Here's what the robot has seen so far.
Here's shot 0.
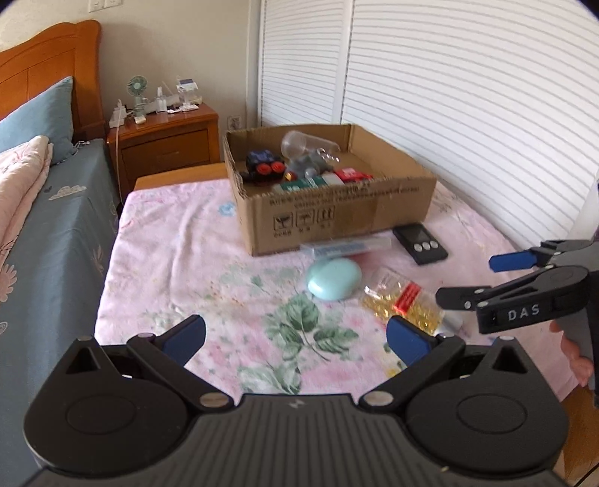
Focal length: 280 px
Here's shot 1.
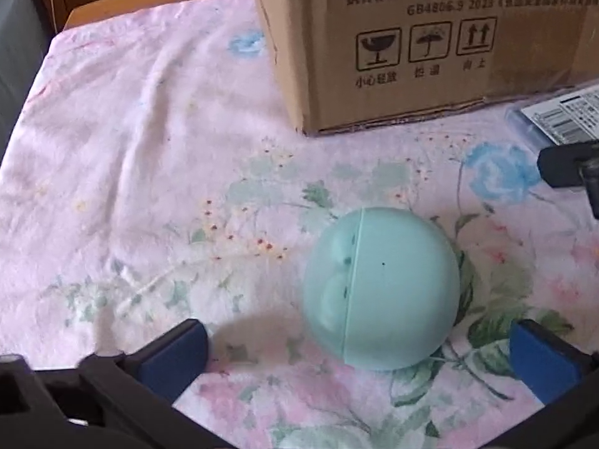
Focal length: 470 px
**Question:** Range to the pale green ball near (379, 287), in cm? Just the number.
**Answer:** 14.0

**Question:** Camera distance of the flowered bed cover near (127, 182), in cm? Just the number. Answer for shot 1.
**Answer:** 20.1

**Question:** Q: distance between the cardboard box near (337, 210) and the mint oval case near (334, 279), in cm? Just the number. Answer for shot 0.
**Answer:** 8.3

